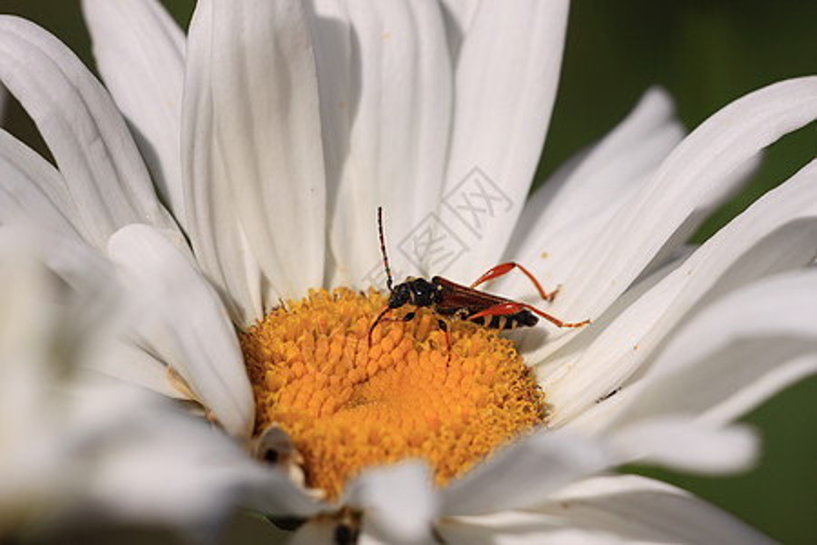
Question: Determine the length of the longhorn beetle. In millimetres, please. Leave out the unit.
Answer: 14

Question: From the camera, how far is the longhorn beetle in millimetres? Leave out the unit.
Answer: 116

